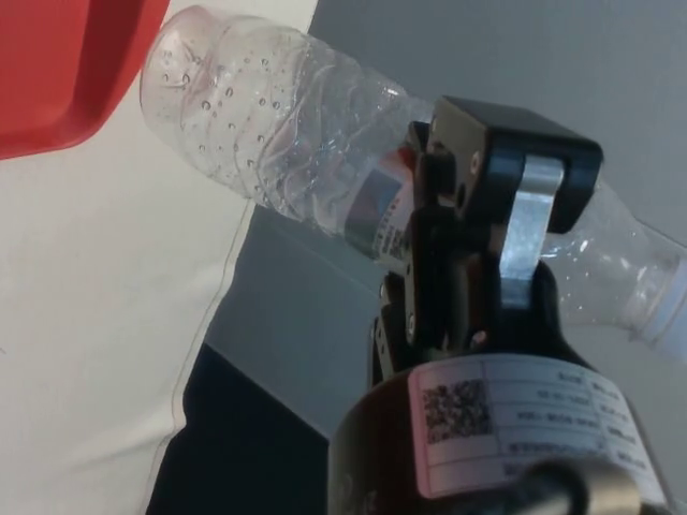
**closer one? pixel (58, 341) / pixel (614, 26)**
pixel (58, 341)

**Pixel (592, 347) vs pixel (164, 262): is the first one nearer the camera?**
no

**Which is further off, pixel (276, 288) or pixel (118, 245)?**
pixel (276, 288)

